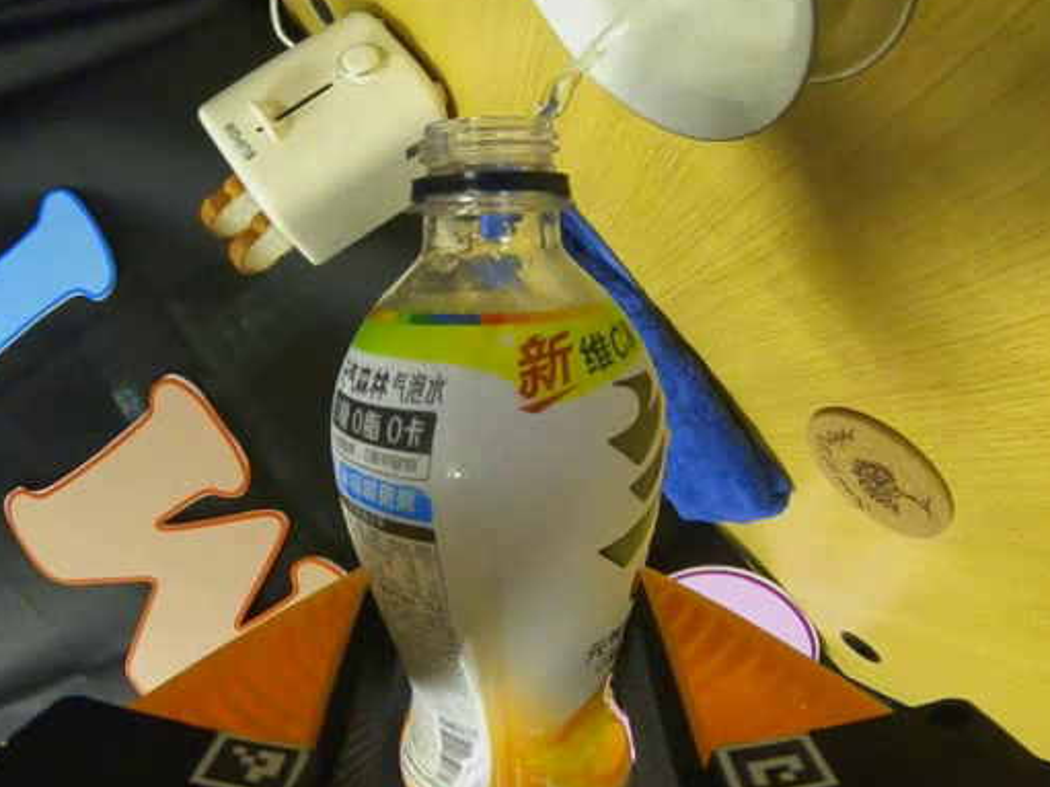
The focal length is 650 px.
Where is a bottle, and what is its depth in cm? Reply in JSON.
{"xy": [500, 414], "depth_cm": 9.0}
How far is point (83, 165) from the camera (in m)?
0.58
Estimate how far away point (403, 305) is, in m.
0.10
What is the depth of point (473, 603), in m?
0.09
